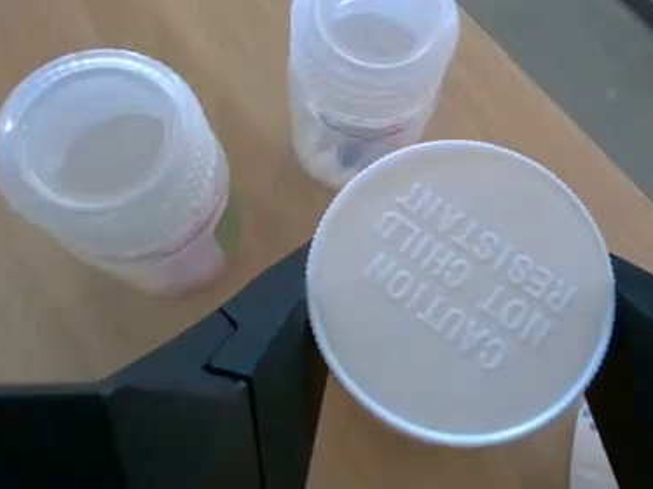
On screen, must the white cap near [458, 271] move down or up to reach the white bottle near [372, 9]?
up

Is the white cap near [458, 271] less broad than 10cm?
yes

Which direction must the white cap near [458, 271] be moved, horizontally, to be centred in the photograph?
left

